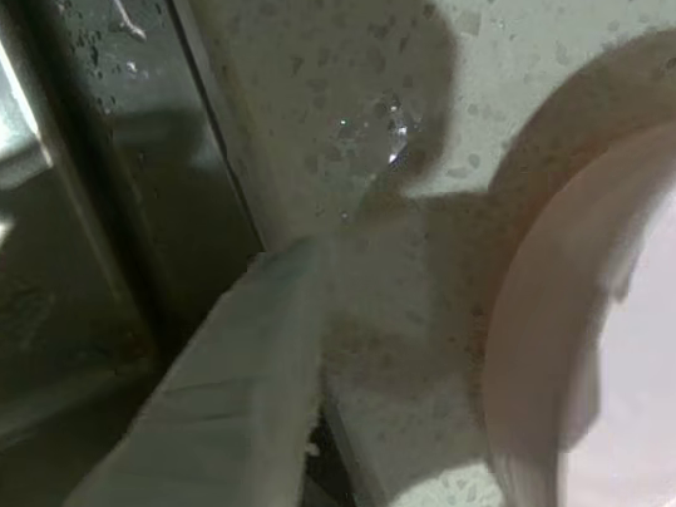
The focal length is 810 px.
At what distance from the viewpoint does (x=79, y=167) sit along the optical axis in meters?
0.344

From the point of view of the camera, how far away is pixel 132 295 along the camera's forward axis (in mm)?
350

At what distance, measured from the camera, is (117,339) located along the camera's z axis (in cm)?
35.0

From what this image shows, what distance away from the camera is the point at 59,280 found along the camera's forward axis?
1.130ft

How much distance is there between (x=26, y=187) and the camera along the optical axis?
340 millimetres

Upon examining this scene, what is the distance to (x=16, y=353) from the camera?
0.342 metres

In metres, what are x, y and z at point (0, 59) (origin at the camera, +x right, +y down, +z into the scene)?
(-0.126, -0.073, 0.334)

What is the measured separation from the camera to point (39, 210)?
1.121 ft

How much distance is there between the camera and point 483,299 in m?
0.175

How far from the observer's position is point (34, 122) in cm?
34.0

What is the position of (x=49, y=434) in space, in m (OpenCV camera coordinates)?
(-0.116, 0.074, 0.342)

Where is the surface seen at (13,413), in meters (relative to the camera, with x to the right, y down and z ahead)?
(-0.130, 0.065, 0.342)
